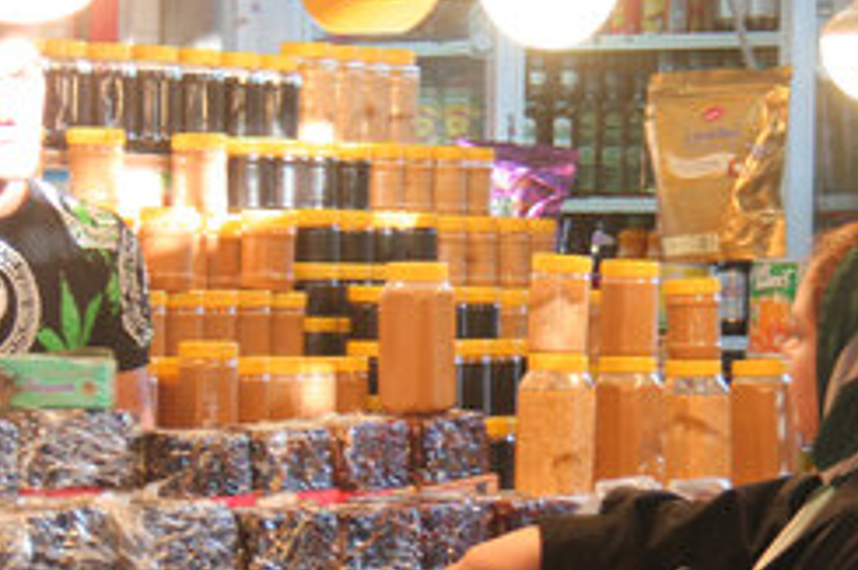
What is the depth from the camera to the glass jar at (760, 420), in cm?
423.4
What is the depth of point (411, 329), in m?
4.008
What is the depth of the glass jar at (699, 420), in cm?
411.7
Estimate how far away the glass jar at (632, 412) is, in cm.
409.8
